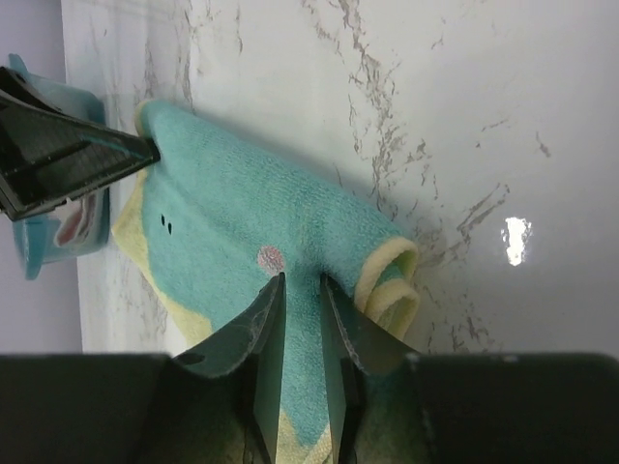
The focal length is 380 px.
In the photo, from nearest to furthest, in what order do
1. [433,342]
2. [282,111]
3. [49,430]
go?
[49,430] < [433,342] < [282,111]

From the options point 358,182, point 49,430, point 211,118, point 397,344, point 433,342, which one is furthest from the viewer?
point 211,118

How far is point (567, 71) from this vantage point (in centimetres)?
8.9

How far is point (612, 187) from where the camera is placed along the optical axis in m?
0.084

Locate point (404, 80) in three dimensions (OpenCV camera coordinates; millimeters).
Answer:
(32, -50, 124)

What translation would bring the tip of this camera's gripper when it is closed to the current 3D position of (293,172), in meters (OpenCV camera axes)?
(-0.004, -0.046, 0.011)

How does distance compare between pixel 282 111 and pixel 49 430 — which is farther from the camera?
pixel 282 111

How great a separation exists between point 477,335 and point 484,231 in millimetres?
31

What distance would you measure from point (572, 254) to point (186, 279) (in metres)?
0.206

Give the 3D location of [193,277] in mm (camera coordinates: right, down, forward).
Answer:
(-70, 27, 230)

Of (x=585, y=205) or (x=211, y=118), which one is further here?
(x=211, y=118)

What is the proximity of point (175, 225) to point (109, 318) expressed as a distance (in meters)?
0.320

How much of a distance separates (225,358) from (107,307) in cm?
49.4

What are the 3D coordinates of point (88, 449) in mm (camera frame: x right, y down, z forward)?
(-17, 17, 29)

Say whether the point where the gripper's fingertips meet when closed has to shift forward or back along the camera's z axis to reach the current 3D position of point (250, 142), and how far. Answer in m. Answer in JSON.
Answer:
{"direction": "forward", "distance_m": 0.049}

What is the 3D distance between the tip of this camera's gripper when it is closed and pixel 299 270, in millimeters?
8

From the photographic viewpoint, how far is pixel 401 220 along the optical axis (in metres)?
0.128

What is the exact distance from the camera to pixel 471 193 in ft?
0.357

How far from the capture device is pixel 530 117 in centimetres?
9.5

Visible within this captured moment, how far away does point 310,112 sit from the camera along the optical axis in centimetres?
16.0

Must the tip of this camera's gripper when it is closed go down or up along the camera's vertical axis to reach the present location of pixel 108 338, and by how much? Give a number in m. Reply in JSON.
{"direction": "down", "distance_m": 0.121}

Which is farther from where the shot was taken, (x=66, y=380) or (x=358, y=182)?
(x=358, y=182)

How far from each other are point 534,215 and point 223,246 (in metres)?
0.146

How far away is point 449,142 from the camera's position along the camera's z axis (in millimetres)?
113

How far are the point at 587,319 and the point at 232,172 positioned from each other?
15.3cm

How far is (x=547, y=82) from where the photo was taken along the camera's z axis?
0.092 metres

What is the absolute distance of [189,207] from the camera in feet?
0.745
